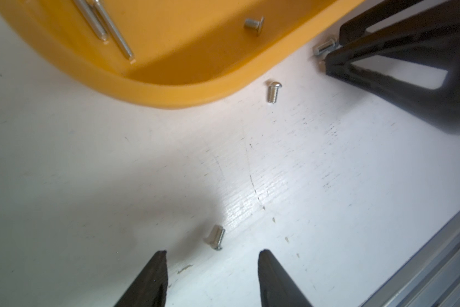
range to the short screw at pixel (216, 244) from gripper tips (metres): 0.032
tool-frame move to the thin screw at pixel (275, 85) (metres; use signs: + is right and down and forward): 0.043, -0.069, 0.075
